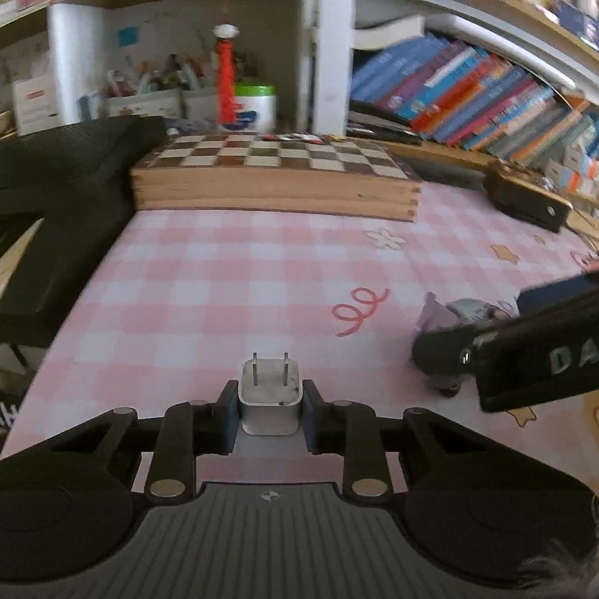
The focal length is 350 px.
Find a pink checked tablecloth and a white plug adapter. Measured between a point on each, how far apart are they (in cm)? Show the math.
Pink checked tablecloth: at (235, 277), depth ≈ 24.7 cm
White plug adapter: at (269, 404), depth ≈ 12.0 cm
Difference across the image ≈ 6.1 cm
Depth difference = 24.7 − 12.0 = 12.7 cm
Straight-line distance = √(difference across the image² + depth difference²) = √(6.1² + 12.7²) = 14.1 cm
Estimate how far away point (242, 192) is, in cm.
31.2
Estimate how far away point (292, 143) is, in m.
0.36
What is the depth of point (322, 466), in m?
0.14
